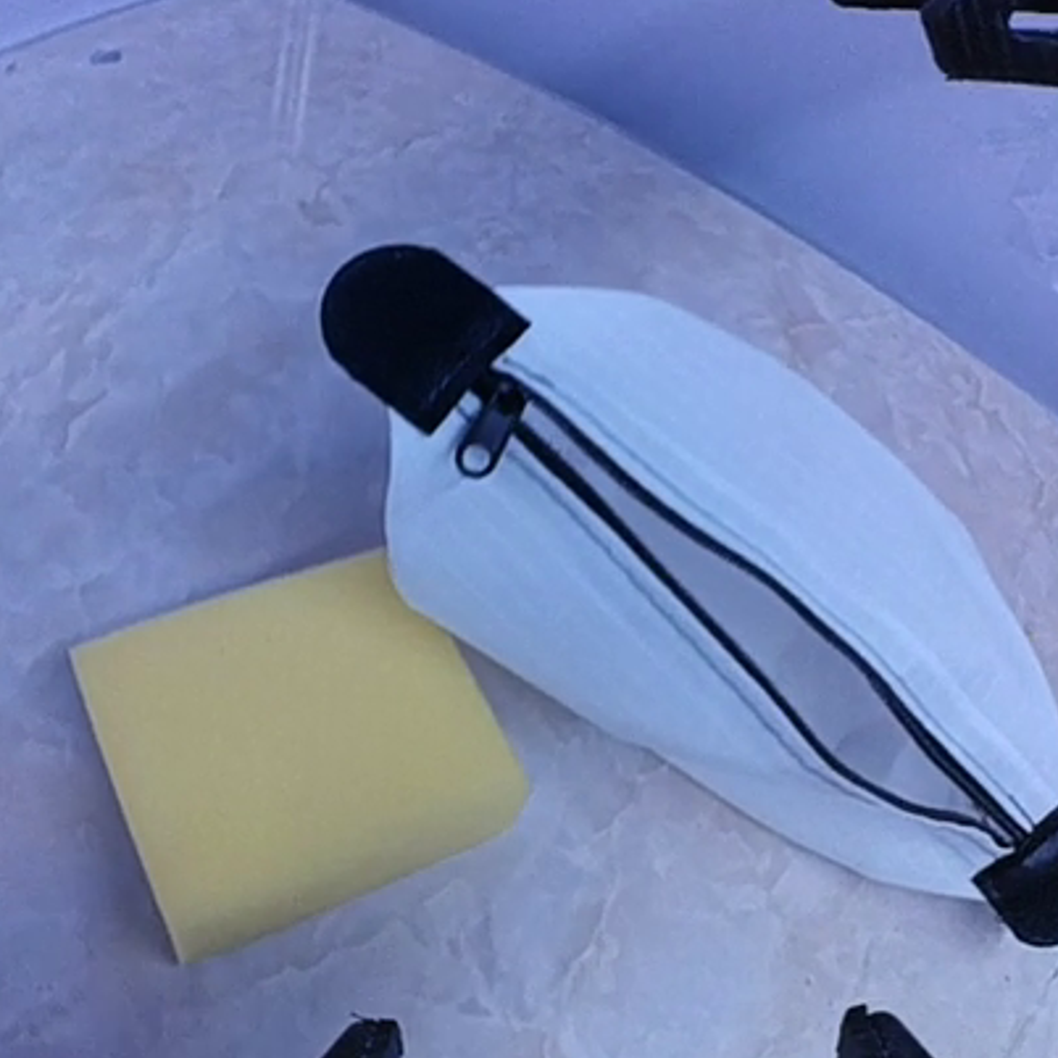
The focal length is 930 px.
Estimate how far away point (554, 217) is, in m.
0.375
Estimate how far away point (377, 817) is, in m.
0.183
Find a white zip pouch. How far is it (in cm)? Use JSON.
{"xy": [635, 509], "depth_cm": 18.5}
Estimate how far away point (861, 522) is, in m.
0.205
